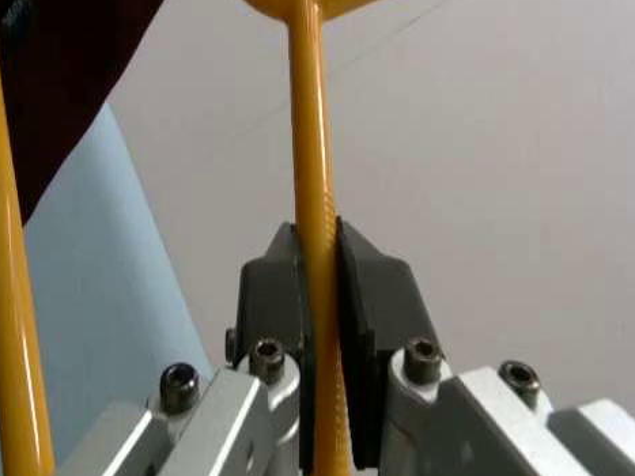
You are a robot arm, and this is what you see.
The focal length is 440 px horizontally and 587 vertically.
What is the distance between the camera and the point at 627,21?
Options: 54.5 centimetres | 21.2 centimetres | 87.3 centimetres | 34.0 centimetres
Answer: 87.3 centimetres
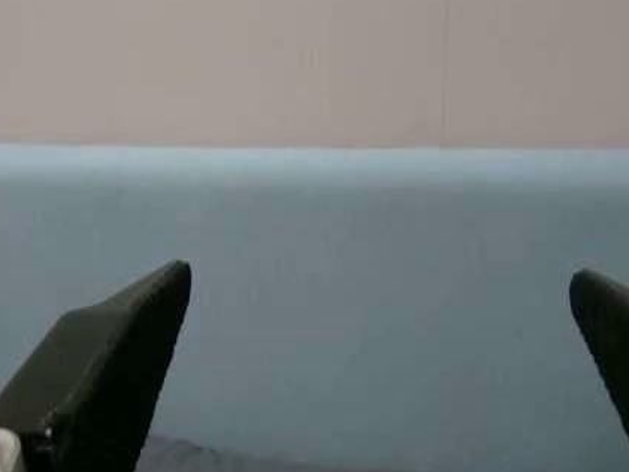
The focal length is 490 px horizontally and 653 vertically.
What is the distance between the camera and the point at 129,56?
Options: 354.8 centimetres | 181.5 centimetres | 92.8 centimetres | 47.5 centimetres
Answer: 92.8 centimetres
